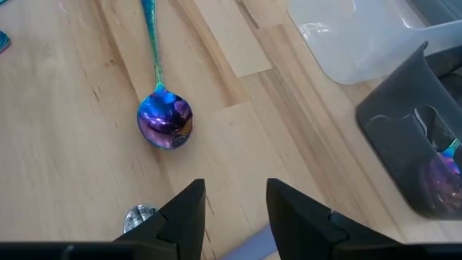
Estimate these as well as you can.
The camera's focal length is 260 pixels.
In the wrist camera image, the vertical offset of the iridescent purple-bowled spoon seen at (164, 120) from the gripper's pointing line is 0.5 centimeters up.
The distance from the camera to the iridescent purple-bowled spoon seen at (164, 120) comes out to 18.7 centimeters.
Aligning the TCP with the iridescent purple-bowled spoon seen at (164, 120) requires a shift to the left.
